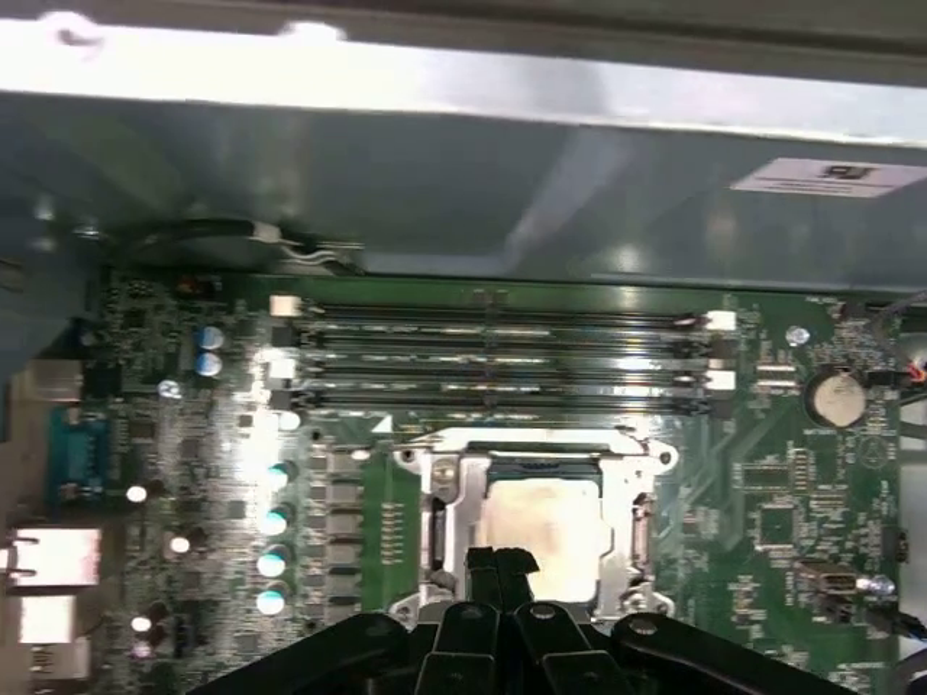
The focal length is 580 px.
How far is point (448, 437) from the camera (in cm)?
20.3
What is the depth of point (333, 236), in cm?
17.3
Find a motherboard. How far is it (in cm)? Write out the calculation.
Pixel: (297, 448)
Opposite edges: (50, 481), (897, 483)
Apparent span = √((897 - 50)² + (483 - 481)²) = 847 px
Real span ≈ 30.3 cm
Distance from the camera = focal length · real span / apparent span = 580 · 30.3 / 847 = 20.7 cm
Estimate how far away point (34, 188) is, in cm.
11.8
